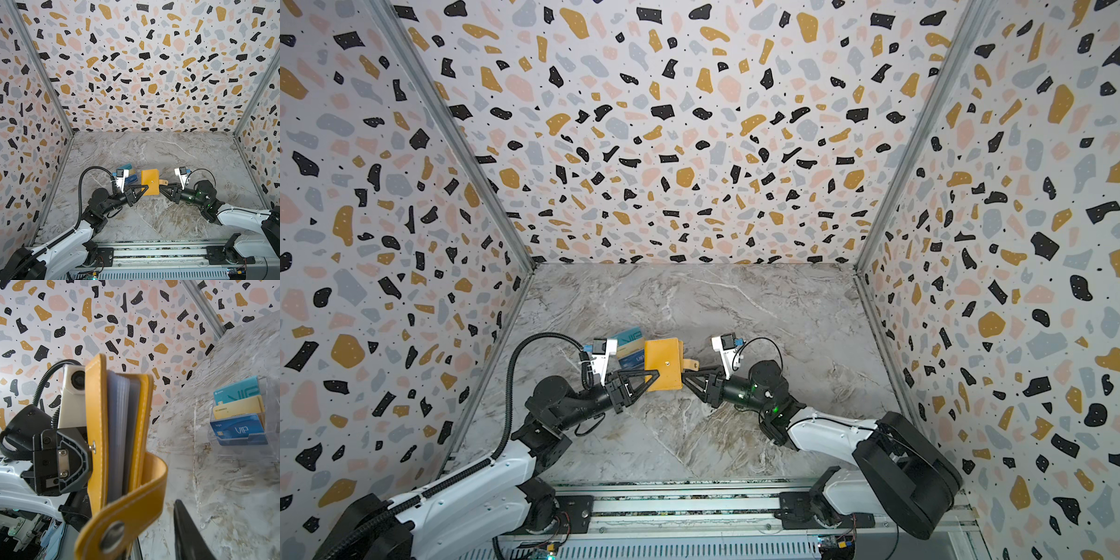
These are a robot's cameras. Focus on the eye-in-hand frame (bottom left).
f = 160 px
How far ahead of the fingertips is the yellow leather wallet located at (120, 425), measured along the gripper's pointing direction?
=> 1.0 cm
Could you tell me the side and height adjustment to line the gripper up with the yellow leather wallet located at (120, 425)?
=> 1.5 cm to the left, 4.8 cm up
